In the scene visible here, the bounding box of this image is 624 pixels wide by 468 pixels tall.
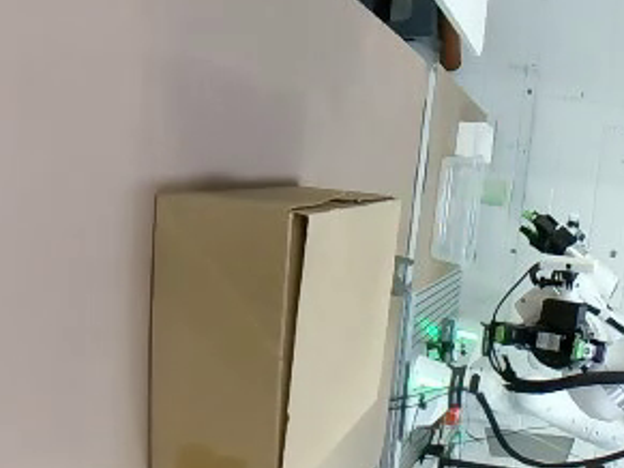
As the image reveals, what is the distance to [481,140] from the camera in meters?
2.23

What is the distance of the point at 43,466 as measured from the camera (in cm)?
36.1

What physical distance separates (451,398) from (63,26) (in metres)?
1.89

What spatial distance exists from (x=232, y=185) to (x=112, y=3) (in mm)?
188

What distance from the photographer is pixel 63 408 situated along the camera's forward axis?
0.38m

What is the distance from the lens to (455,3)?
1.23 metres

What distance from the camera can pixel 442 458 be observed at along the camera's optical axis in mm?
2408

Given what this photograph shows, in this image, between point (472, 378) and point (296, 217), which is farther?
point (472, 378)

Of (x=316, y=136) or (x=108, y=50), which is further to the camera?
(x=316, y=136)

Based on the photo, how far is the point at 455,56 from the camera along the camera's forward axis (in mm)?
3155

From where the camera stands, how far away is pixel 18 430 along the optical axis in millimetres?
342

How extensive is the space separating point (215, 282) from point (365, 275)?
0.540ft

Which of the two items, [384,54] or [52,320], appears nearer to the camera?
[52,320]

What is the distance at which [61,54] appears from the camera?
1.141 ft

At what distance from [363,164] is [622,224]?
101.68 inches

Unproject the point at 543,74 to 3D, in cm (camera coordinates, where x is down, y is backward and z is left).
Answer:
(-69.9, -317.2, -96.8)

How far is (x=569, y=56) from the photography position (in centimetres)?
313.2

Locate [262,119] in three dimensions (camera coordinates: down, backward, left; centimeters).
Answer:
(-8.6, -58.0, 3.8)

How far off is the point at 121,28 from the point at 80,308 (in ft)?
0.48

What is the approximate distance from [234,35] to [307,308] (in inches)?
7.85

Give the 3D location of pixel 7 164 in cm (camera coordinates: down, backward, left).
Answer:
(-3.3, -32.3, 13.3)

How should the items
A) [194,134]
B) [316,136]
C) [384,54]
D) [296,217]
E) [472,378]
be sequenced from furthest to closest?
[472,378]
[384,54]
[316,136]
[194,134]
[296,217]

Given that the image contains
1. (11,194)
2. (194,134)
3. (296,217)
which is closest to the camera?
(11,194)
